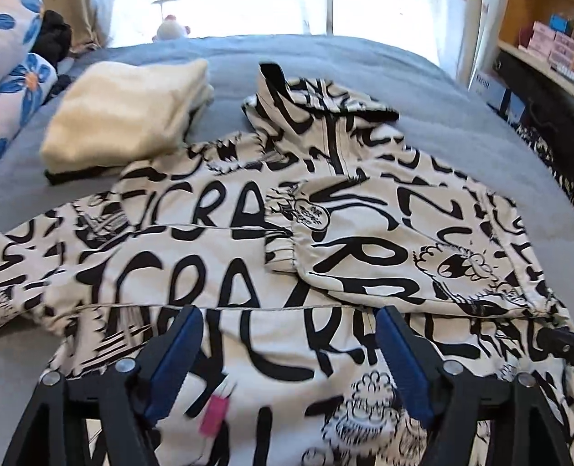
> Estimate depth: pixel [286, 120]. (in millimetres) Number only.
418
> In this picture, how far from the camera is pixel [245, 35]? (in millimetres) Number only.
955
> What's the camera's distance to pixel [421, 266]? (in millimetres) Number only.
294
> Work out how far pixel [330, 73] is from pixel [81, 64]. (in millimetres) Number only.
1081
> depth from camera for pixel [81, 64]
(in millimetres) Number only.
814
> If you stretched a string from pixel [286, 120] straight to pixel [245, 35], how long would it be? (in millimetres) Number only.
862
